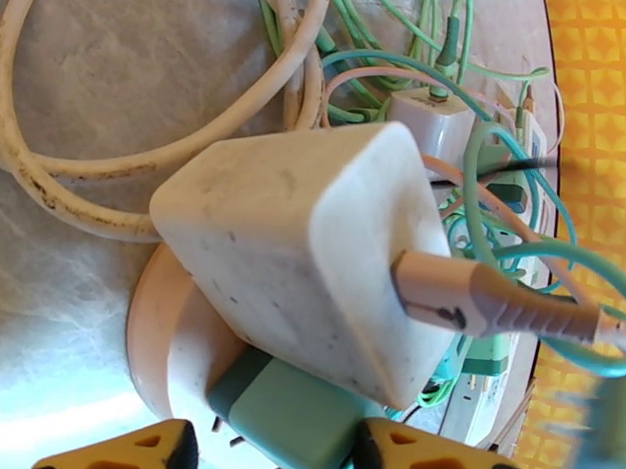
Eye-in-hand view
When the green adapter at <292, 414> and the grey connector at <462, 295> are compared, the object farther from the robot's fingertips is the grey connector.
Vertical direction of the large white charger at <292, 250> from the green adapter at <292, 414> in the frame: up
In the frame, the large white charger at <292, 250> relative to the grey connector at <462, 295> is on the left.
Judged by distance to the camera, the green adapter at <292, 414> versus the large white charger at <292, 250> is farther.
